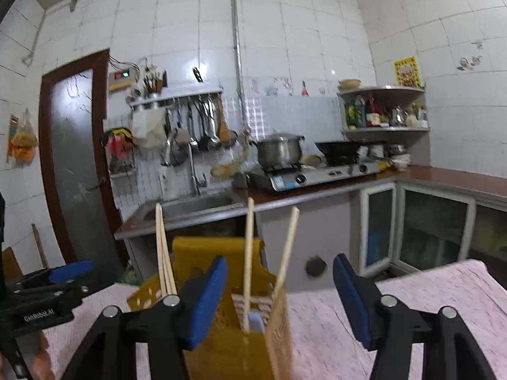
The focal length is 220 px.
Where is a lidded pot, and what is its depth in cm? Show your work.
Location: (279, 151)
Edge pixels: (257, 152), (301, 148)
Span in pixels = √((301 - 257)² + (152 - 148)²) = 44 px
Real span ≈ 23.3 cm
Distance = focal length × real span / span in pixels = 220 × 23.3 / 44 = 116.5 cm
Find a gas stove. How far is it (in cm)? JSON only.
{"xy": [313, 176], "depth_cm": 107.3}
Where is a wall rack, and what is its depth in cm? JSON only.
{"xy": [177, 93], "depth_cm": 110.6}
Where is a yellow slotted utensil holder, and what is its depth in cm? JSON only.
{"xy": [238, 352], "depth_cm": 14.2}
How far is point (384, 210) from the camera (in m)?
1.248
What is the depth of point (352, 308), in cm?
8.3
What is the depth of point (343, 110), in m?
1.682
